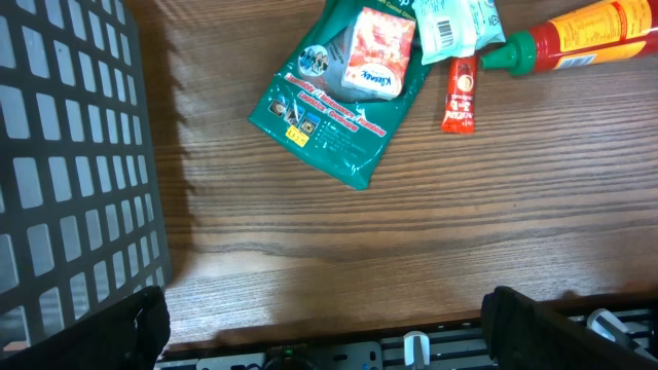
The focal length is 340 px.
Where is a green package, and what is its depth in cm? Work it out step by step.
Location: (334, 103)
Endpoints: (296, 48), (407, 108)
Apparent span = sqrt((407 - 296)^2 + (108 - 48)^2) = 126 px
Physical span: about 12.4 cm
Distance from the camera = focal length * physical span / apparent span = 340 * 12.4 / 126 = 33.5 cm
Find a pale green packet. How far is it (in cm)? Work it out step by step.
Location: (460, 27)
Endpoints: (420, 32), (499, 19)
Apparent span = sqrt((499 - 420)^2 + (32 - 19)^2) = 80 px
Physical span: about 7.4 cm
Distance from the camera = focal length * physical span / apparent span = 340 * 7.4 / 80 = 31.4 cm
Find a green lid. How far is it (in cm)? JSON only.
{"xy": [515, 57], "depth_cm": 31.8}
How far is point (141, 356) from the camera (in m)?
0.084
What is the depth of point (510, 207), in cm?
36.6
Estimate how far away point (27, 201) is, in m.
0.169
